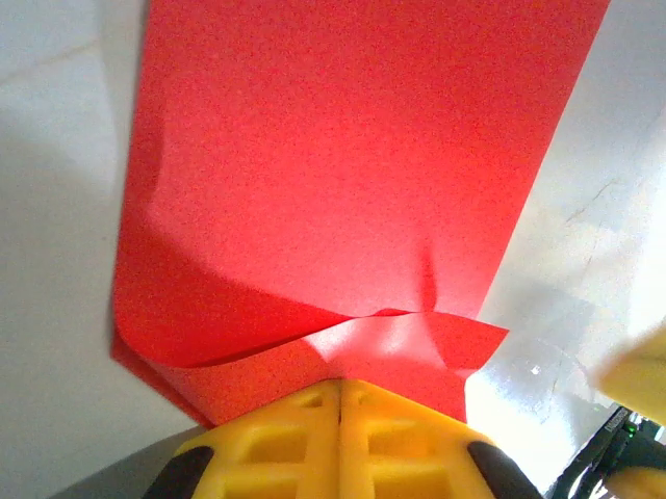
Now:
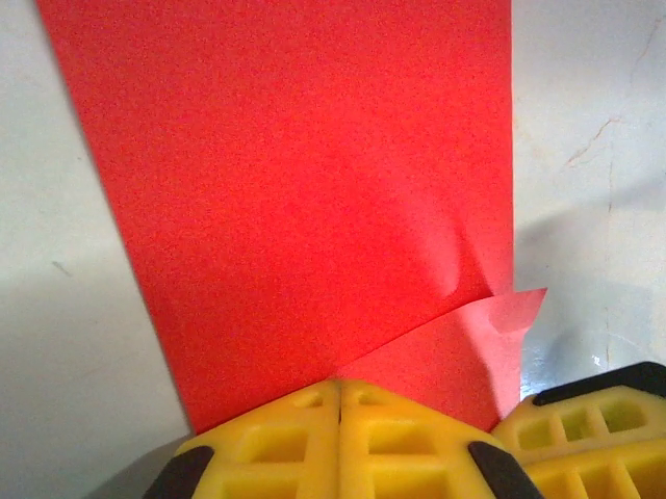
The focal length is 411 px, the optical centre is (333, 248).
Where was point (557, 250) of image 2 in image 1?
[537, 299]
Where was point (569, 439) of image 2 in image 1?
hidden
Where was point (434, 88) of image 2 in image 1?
[468, 152]
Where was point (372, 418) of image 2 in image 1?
on the gripper
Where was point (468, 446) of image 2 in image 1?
on the gripper
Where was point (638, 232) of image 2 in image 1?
[607, 282]
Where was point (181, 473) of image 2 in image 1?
on the gripper
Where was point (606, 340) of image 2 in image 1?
[557, 376]
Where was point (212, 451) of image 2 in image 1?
on the gripper
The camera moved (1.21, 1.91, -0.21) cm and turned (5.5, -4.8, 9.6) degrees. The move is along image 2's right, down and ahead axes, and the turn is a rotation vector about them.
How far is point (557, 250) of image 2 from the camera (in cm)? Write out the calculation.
Match in image 1: (537, 299)
Lens distortion: small
With the camera's turn undone = (537, 299) rotated by (-5.5, 4.8, -9.6) degrees = (594, 303)
Parallax in y = 303 - 250 = 53 px
Pixels from centre = 303 - 248 = 55 px
Depth = (focal length * move down - pixels from centre * move ahead) / parallax = (411 * 1.91 - 55 * (-0.21)) / 53 = (785.01 - (-11.55)) / 53 = 796.56 / 53 = 15.0 cm
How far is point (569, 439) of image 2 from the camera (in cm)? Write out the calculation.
Match in image 1: hidden, so can't triangulate
Depth: about 12.3 cm
